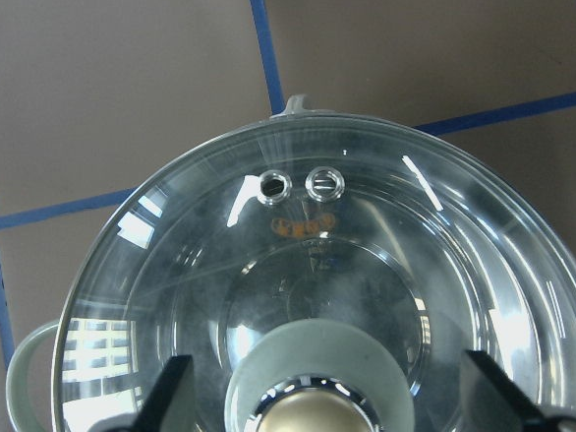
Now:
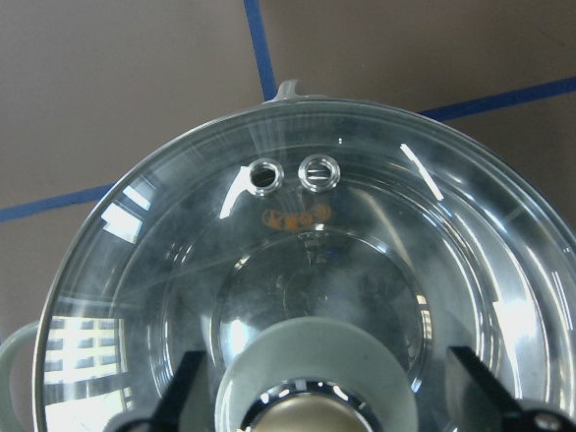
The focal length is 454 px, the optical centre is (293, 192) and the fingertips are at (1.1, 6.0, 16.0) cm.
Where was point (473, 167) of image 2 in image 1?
[469, 180]
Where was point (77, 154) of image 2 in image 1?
[92, 161]
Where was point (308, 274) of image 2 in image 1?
[311, 279]
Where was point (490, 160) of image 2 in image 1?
[485, 174]
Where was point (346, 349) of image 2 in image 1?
[348, 349]
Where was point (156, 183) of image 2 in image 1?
[170, 192]
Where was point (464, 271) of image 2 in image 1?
[462, 278]
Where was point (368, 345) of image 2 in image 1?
[369, 346]
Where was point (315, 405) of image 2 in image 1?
[319, 399]
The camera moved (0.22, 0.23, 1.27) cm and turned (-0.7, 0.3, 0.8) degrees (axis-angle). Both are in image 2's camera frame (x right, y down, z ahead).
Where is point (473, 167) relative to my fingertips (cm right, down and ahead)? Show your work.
In image 1: (469, 180)
Lens distortion: small
Without the rotation = (469, 180) rotated by (0.7, -0.3, -0.8) degrees = (466, 172)
Shift in x = 466 - 473 = -7 px, too small to triangulate
Estimated depth ≈ 18.9 cm
Right of the camera = (x - centre x) * depth / focal length = (473 - 293) * 18.9 / 454 = 7.5 cm
Down from the camera = (y - centre y) * depth / focal length = (167 - 192) * 18.9 / 454 = -1.0 cm
Offset = (right, down, depth) - fingertips = (7.5, -1.0, 18.9) - (1.1, 6.0, 16.0) = (6.4, -7.0, 2.9) cm
Is that point where the fingertips would close? no
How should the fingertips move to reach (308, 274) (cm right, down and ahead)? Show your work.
In image 1: (311, 279)
Lens distortion: small
Without the rotation = (311, 279) rotated by (0.7, -0.3, -0.8) degrees = (310, 273)
Shift in x = 310 - 308 = 2 px, too small to triangulate
Estimated depth ≈ 23.5 cm
Right of the camera = (x - centre x) * depth / focal length = (308 - 293) * 23.5 / 454 = 0.8 cm
Down from the camera = (y - centre y) * depth / focal length = (274 - 192) * 23.5 / 454 = 4.2 cm
Offset = (right, down, depth) - fingertips = (0.8, 4.2, 23.5) - (1.1, 6.0, 16.0) = (-0.3, -1.8, 7.5) cm
Is that point where the fingertips would close? no
